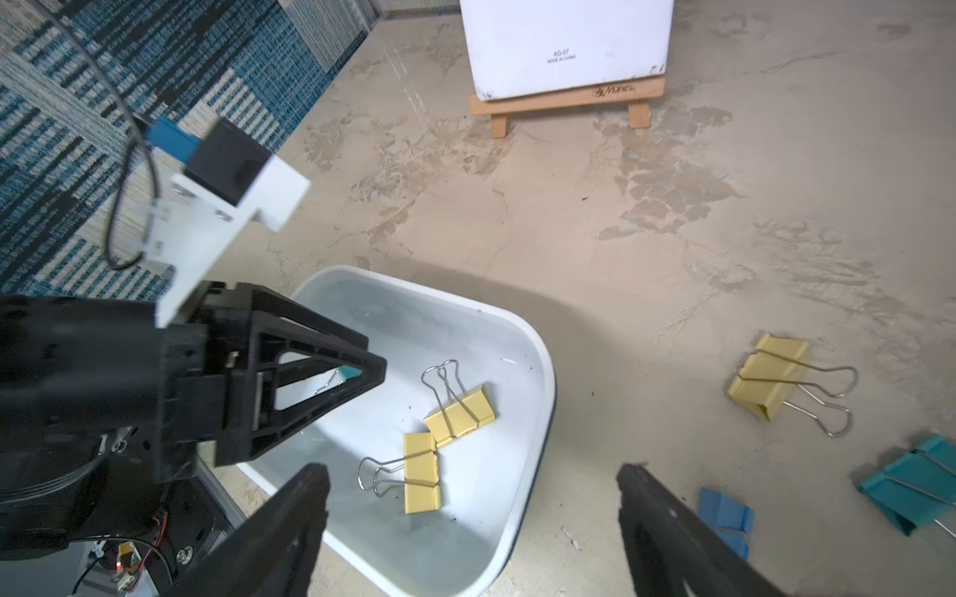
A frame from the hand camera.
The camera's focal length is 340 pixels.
- Does the end effector need a leftward or rightward shift to align with the yellow binder clip @ <772, 371>?
= right
- Distance from the jaw tips to the yellow binder clip @ <772, 371> along the approach axis (mm)? Digits only.
= 116
